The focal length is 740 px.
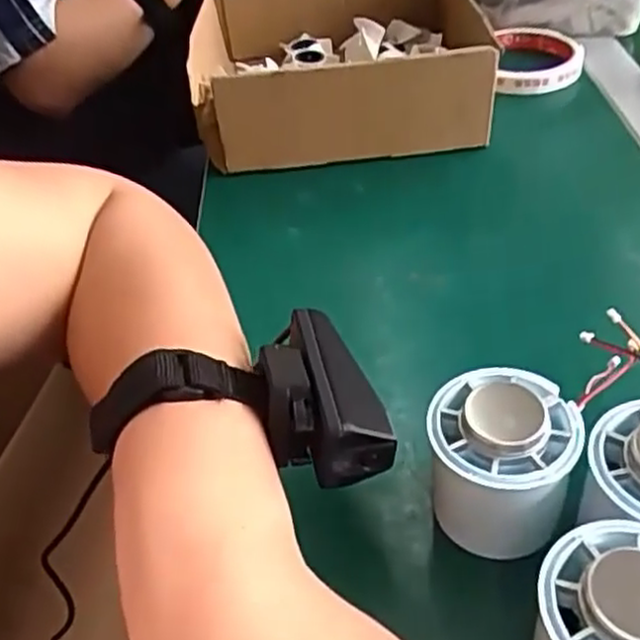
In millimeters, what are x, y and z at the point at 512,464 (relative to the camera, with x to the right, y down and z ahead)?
(68, 51, 257)

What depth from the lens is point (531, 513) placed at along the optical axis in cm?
26.0

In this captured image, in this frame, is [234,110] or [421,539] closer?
[421,539]

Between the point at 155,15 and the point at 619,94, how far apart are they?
16.53 inches

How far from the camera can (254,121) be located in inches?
18.92

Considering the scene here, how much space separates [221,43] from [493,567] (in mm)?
477

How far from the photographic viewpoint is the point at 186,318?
0.32 metres

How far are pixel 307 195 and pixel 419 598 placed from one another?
278mm

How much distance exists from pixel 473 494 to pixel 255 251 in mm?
247

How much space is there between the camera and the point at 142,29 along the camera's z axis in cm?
68.3

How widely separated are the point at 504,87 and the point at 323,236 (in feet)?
0.71

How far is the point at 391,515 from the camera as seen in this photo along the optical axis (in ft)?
0.99

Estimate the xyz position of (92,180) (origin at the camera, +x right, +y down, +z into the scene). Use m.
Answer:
(-0.112, -0.069, 0.365)

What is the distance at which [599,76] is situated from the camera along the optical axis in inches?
23.35

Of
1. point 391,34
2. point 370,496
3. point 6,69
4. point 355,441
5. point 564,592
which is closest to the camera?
point 564,592

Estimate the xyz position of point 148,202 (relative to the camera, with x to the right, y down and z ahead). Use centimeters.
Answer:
(-8.5, -5.9, 37.0)

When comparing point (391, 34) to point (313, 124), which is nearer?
point (313, 124)

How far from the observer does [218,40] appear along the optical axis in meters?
0.60

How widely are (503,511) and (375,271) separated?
0.20 m

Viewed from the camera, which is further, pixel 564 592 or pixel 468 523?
pixel 468 523

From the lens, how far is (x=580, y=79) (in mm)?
570

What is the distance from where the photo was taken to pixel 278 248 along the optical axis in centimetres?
46.3

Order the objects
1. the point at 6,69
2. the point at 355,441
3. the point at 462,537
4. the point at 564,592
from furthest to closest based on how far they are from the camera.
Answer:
the point at 6,69 → the point at 462,537 → the point at 355,441 → the point at 564,592
